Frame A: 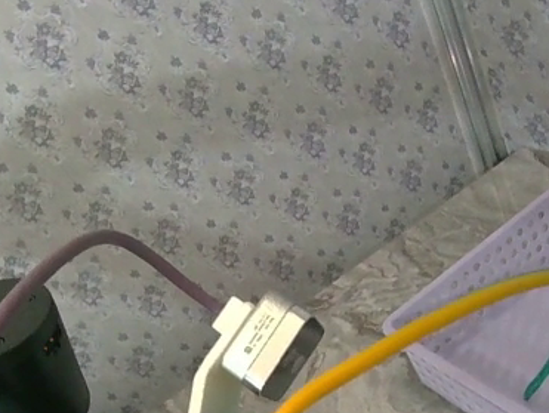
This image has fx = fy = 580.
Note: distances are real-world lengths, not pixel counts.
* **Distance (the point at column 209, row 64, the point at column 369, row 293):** 0.336 meters
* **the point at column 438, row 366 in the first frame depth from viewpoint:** 0.463 meters
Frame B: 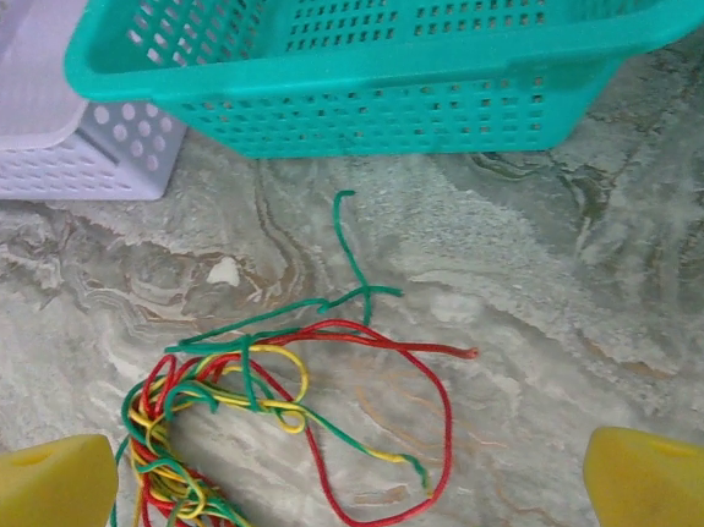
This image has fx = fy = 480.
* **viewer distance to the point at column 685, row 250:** 0.213 meters
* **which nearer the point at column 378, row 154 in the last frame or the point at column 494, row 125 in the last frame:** the point at column 494, row 125 in the last frame
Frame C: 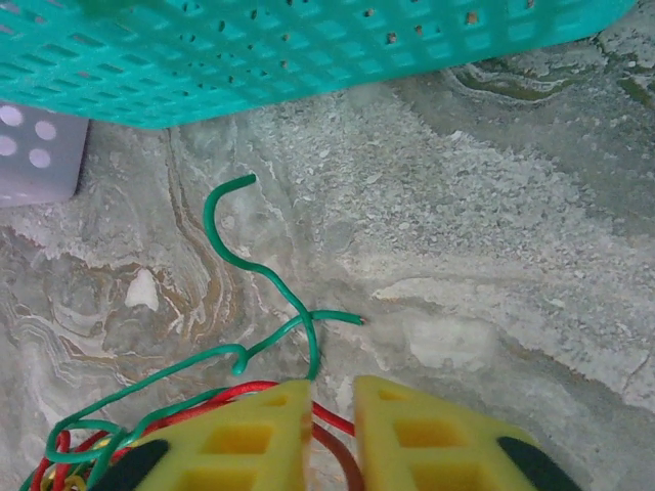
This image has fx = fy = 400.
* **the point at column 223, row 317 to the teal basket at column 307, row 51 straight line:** 0.099 meters
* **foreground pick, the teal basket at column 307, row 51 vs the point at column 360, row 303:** the teal basket at column 307, row 51
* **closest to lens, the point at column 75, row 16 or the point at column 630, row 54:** the point at column 75, row 16
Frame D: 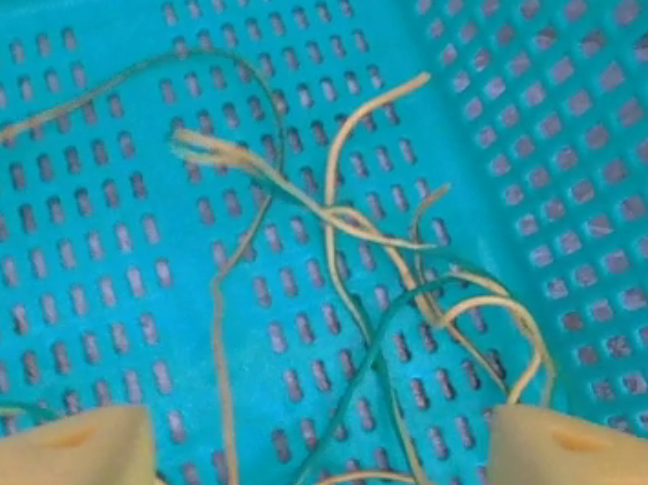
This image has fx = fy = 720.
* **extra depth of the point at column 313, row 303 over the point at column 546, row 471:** 0.151 meters
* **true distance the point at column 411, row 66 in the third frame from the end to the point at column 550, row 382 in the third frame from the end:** 0.142 meters
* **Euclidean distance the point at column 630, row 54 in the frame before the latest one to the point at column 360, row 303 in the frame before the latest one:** 0.104 meters
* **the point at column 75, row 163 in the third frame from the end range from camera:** 0.268 meters
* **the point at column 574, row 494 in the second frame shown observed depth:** 0.188 meters
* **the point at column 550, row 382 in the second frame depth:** 0.207 meters
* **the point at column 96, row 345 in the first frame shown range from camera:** 0.708 meters
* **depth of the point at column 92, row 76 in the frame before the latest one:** 0.118 meters
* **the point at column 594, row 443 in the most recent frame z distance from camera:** 0.081 meters
